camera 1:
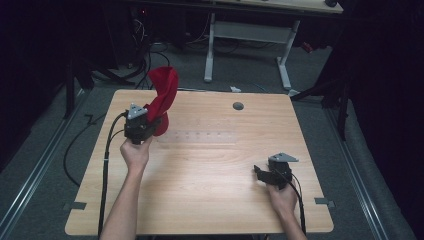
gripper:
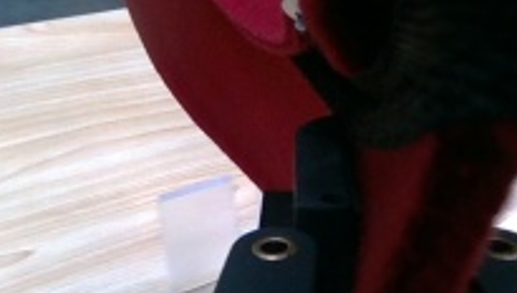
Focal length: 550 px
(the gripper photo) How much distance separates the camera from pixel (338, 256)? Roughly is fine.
Around 0.08 m
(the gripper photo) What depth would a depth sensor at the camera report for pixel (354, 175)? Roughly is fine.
Around 0.09 m
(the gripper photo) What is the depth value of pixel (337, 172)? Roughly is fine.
Around 0.09 m
